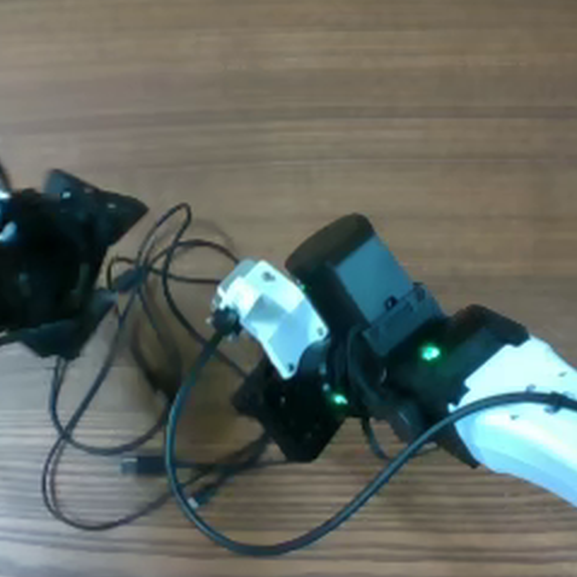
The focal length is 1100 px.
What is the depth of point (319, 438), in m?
0.76
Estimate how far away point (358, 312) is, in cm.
65.7
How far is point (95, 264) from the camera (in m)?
0.73
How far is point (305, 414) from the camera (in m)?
0.75
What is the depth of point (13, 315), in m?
0.70
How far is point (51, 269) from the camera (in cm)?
71.7
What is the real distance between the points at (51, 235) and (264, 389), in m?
0.17
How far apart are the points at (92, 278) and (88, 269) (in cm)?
1.3
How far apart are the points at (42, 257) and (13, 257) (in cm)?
2.2
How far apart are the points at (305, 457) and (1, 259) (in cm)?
23.9
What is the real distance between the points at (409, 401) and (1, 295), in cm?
25.9
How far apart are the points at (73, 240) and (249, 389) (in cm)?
17.3
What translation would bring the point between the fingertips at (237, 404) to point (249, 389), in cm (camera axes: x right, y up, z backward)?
1.0, 1.3, 4.9
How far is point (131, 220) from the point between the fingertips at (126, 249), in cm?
7.1
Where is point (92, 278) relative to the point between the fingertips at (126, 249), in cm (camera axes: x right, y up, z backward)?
-1.2, -2.6, 8.2
